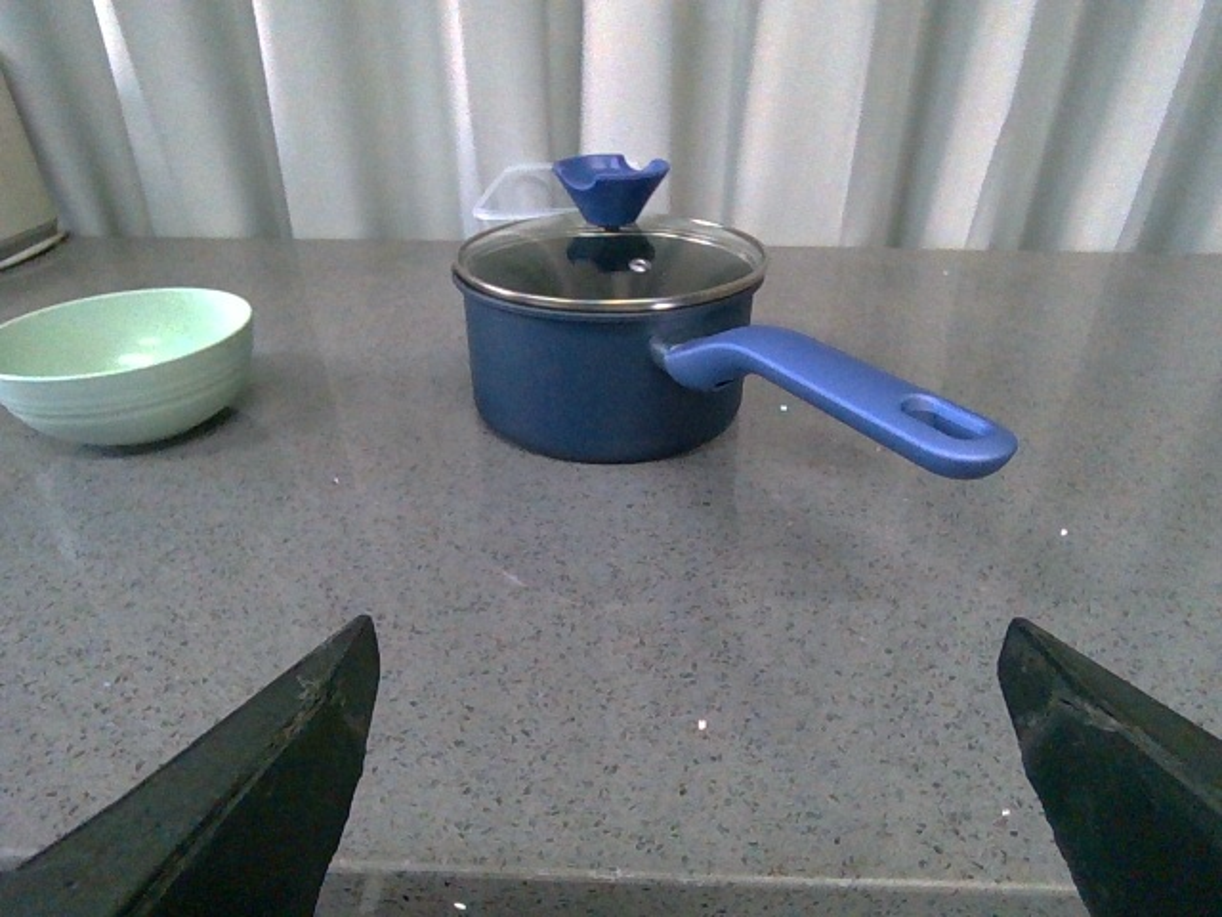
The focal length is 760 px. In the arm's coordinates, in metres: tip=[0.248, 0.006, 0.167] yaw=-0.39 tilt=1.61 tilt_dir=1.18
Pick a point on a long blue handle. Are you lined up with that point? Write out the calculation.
Long blue handle: at (913, 421)
Spot straight below the gripper: below the picture
Error right in the picture ≈ 0.085 m
Error up in the picture ≈ 0.138 m
Picture right, in the arm's axes = (cos(yaw), sin(yaw)) = (cos(-0.39), sin(-0.39)) = (0.925, -0.380)
Picture up, in the arm's axes = (-sin(yaw), cos(yaw)) = (0.380, 0.925)
Move = error right × picture right + error up × picture up = 0.085 × (0.925, -0.380) + 0.138 × (0.380, 0.925) = (0.131, 0.095) m
Target = tip + move = (0.248, 0.006) + (0.131, 0.095) = (0.379, 0.101) m
Length of the move = √(0.131² + 0.095²) = 0.162 m
Lined up (within 0.02 m)? 0.162 ≥ 0.02, so no
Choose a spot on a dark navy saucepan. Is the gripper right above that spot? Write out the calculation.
Dark navy saucepan: at (613, 339)
Spot straight below the gripper: below the picture
Error right in the picture ≈ -0.009 m
Error up in the picture ≈ 0.264 m
Picture right, in the arm's axes = (cos(yaw), sin(yaw)) = (cos(-0.39), sin(-0.39)) = (0.925, -0.380)
Picture up, in the arm's axes = (-sin(yaw), cos(yaw)) = (0.380, 0.925)
Move = error right × picture right + error up × picture up = -0.009 × (0.925, -0.380) + 0.264 × (0.380, 0.925) = (0.092, 0.248) m
Target = tip + move = (0.248, 0.006) + (0.092, 0.248) = (0.340, 0.254) m
Length of the move = √(0.092² + 0.248²) = 0.265 m
Lined up (within 0.02 m)? 0.265 ≥ 0.02, so no
